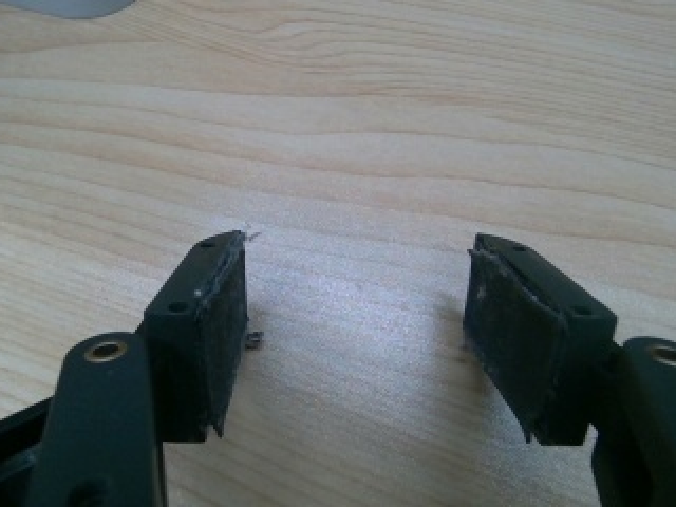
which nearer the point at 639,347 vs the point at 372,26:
the point at 639,347
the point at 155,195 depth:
123 millimeters
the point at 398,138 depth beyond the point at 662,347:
70 millimeters
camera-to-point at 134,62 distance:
149 millimeters
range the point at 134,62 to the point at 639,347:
158 millimeters
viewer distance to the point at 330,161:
132 millimeters
